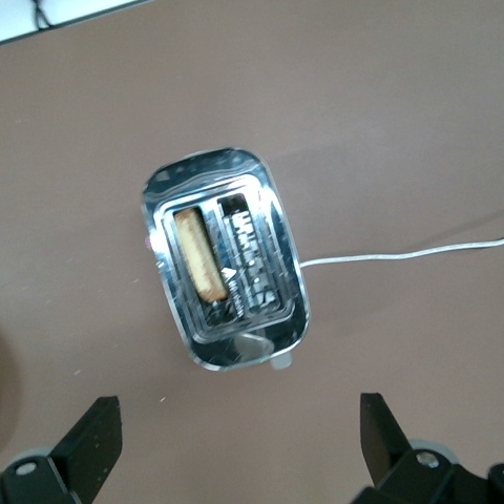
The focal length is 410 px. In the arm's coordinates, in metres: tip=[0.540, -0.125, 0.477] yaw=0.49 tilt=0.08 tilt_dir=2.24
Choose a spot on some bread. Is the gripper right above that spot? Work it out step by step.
Bread: at (200, 255)
Spot straight below the gripper: (260, 294)
Error right in the picture: about -0.067 m
Error up in the picture: about 0.046 m
Picture right, in the arm's axes = (cos(yaw), sin(yaw)) = (cos(0.49), sin(0.49)) = (0.882, 0.471)
Picture up, in the arm's axes = (-sin(yaw), cos(yaw)) = (-0.471, 0.882)
Move = error right * picture right + error up * picture up = -0.067 * (0.882, 0.471) + 0.046 * (-0.471, 0.882) = (-0.081, 0.009) m
New position = tip + move = (0.540, -0.125) + (-0.081, 0.009) = (0.459, -0.116) m
Length of the move = sqrt((-0.081)^2 + 0.009^2) = 0.081 m
Lined up (within 0.02 m)? 0.081 >= 0.02, so no
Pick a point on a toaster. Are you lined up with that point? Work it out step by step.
Toaster: at (227, 257)
Spot straight below the gripper: (260, 294)
Error right in the picture: about -0.036 m
Error up in the picture: about 0.043 m
Picture right, in the arm's axes = (cos(yaw), sin(yaw)) = (cos(0.49), sin(0.49)) = (0.882, 0.471)
Picture up, in the arm's axes = (-sin(yaw), cos(yaw)) = (-0.471, 0.882)
Move = error right * picture right + error up * picture up = -0.036 * (0.882, 0.471) + 0.043 * (-0.471, 0.882) = (-0.052, 0.021) m
New position = tip + move = (0.540, -0.125) + (-0.052, 0.021) = (0.488, -0.104) m
Length of the move = sqrt((-0.052)^2 + 0.021^2) = 0.056 m
Lined up (within 0.02 m)? 0.056 >= 0.02, so no
